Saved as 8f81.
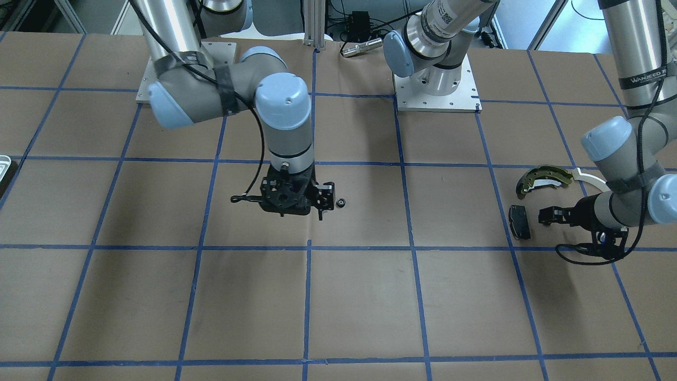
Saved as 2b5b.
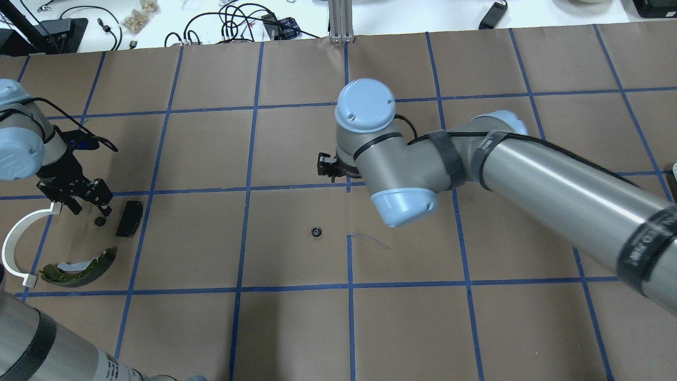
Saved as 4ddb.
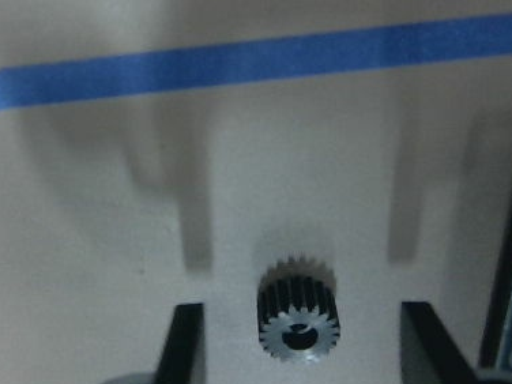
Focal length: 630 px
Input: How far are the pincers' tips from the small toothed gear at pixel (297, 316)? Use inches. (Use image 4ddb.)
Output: 0.2 inches.
